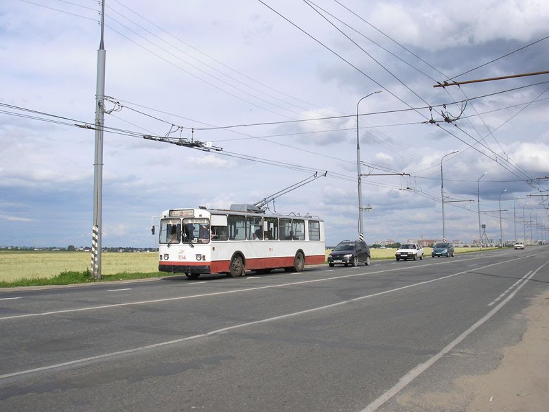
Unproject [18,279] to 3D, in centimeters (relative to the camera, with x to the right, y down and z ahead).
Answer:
(-1178, 337, 2341)

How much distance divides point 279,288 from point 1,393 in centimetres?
1248

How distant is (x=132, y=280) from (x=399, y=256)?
30.6m

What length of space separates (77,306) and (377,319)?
6801 mm

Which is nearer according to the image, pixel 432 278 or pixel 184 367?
pixel 184 367

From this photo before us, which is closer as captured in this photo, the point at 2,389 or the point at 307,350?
the point at 2,389

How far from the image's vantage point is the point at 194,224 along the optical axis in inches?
854

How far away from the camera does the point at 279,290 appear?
16328 mm

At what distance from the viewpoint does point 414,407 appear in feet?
16.6

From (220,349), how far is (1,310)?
624cm

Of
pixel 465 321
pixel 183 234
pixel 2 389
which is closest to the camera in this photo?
pixel 2 389

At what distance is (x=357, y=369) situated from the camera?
6.48 m

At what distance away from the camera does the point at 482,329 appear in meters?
9.64

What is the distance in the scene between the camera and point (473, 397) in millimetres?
5426

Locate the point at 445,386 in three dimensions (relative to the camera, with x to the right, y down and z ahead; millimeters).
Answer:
(1945, 2063, 5793)

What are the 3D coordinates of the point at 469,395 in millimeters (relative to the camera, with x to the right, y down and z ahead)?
(2121, 2053, 5516)

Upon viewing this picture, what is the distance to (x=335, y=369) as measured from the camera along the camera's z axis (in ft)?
21.2

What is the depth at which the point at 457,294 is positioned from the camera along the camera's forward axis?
15.9 m

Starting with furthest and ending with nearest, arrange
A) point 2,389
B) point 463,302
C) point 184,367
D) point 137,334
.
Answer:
1. point 463,302
2. point 137,334
3. point 184,367
4. point 2,389

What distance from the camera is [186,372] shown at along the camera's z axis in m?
6.18

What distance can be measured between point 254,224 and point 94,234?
7208mm

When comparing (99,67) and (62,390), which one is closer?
(62,390)

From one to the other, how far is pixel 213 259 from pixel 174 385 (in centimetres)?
1586
